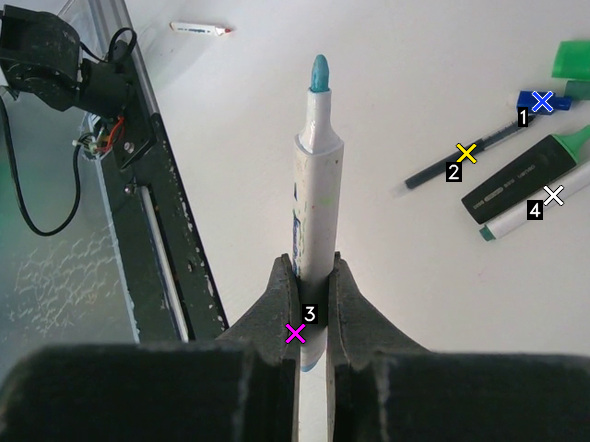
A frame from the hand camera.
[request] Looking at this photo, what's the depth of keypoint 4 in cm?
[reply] 25.4 cm
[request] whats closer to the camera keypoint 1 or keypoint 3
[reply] keypoint 3
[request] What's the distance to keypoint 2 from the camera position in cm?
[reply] 29.3 cm
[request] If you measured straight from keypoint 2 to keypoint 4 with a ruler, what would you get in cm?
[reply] 6.8 cm
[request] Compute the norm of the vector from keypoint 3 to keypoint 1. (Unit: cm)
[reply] 27.3 cm
